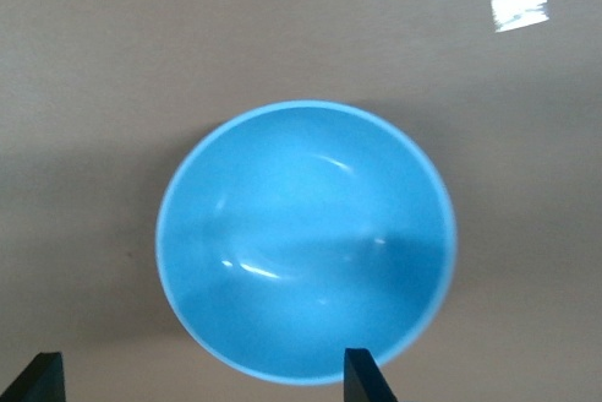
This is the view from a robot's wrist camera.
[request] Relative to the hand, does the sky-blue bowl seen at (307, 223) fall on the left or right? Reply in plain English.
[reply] Measured against the claw, the sky-blue bowl lies right.
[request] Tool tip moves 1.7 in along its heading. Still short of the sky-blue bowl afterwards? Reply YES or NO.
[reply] YES.
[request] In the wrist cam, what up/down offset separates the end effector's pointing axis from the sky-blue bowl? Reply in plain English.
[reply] Measured in the wrist cam image, the sky-blue bowl's vertical distance from the end effector's aim line is 1.2 in up.
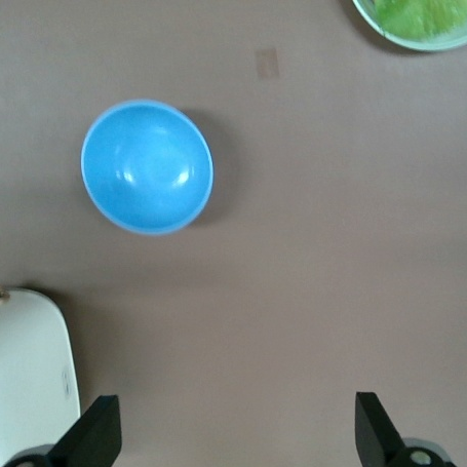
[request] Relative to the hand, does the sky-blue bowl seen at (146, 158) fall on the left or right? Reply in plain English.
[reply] Measured against the claw, the sky-blue bowl lies left.
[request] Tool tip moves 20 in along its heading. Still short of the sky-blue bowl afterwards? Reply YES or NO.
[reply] NO.
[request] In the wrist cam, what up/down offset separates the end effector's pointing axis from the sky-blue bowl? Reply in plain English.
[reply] Measured in the wrist cam image, the sky-blue bowl's vertical distance from the end effector's aim line is 5.5 in up.
